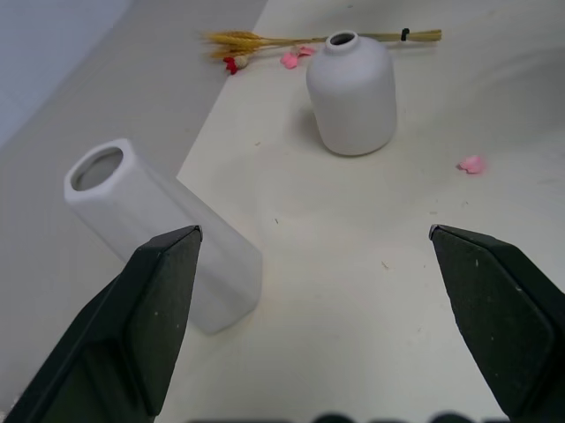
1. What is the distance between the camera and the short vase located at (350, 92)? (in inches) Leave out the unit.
10.5
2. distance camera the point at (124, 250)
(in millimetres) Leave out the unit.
195
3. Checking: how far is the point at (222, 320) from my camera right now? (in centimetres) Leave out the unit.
26.1
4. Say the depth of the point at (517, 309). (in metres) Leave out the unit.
0.065
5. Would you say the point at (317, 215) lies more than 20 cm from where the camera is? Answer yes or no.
yes
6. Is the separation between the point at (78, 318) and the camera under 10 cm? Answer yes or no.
yes
